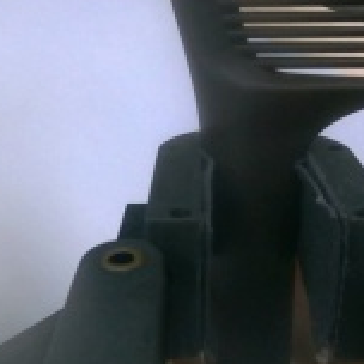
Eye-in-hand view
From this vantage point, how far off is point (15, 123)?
29 cm.
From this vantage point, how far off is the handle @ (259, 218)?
9 cm.
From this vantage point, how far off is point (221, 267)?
10 cm.
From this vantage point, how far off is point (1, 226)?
23 cm.
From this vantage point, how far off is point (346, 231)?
7 cm.
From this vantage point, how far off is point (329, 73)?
7 cm.
